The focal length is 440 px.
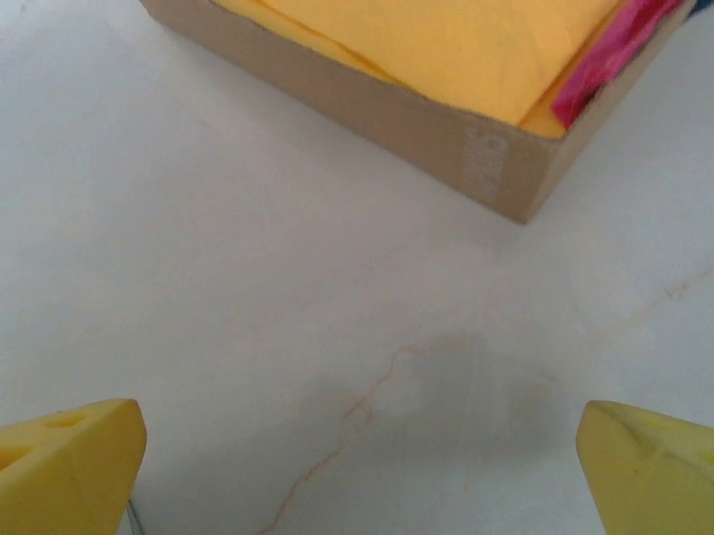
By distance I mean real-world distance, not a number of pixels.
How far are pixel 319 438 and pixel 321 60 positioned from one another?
127 millimetres

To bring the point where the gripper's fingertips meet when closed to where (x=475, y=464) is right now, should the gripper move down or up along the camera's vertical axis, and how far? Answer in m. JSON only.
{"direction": "down", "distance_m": 0.032}

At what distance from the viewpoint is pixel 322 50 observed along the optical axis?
13.0cm

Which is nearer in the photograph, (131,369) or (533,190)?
(533,190)

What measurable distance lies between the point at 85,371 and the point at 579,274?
0.197 meters

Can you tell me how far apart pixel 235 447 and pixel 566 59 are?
16.7 cm

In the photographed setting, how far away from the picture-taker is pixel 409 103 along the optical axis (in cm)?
12.3

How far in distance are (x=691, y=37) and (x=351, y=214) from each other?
141mm

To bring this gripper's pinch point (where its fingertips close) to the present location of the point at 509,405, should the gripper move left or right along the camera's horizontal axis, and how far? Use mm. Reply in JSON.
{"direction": "right", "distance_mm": 51}

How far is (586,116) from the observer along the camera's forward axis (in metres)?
0.109

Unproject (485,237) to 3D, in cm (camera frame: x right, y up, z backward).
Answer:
(4.8, 1.1, -16.0)

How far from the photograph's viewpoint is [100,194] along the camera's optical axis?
0.199 meters

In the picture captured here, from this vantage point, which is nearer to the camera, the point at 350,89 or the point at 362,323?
the point at 350,89

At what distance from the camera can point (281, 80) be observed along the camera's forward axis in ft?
0.572

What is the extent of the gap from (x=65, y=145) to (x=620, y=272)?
0.246 m

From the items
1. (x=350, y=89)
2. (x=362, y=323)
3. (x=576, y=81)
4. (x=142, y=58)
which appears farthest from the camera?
(x=142, y=58)

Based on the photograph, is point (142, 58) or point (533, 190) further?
point (142, 58)

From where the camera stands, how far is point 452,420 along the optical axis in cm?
14.9

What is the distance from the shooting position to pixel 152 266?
185 mm

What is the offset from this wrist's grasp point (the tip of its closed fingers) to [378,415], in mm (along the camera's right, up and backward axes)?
(7, -18, -61)

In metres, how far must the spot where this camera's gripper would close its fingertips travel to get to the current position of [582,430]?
0.048

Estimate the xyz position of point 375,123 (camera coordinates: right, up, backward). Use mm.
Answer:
(7, 51, -154)

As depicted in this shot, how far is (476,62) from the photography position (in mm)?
121

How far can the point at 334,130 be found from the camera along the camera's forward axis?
0.593 ft

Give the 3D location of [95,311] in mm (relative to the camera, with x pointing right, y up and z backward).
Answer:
(-111, -19, -186)

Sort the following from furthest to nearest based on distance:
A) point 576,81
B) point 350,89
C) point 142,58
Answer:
1. point 142,58
2. point 350,89
3. point 576,81

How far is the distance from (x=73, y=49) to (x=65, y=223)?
0.095 meters
